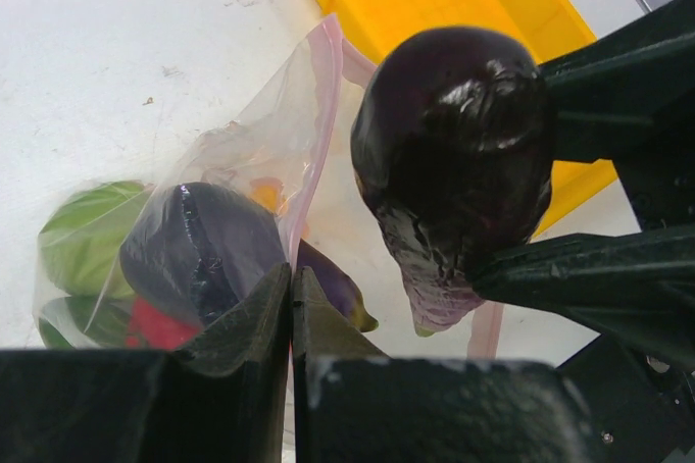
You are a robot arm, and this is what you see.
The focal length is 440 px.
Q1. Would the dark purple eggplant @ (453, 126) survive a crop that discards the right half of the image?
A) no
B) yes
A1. A

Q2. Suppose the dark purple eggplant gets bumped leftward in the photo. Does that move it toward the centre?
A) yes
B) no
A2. A

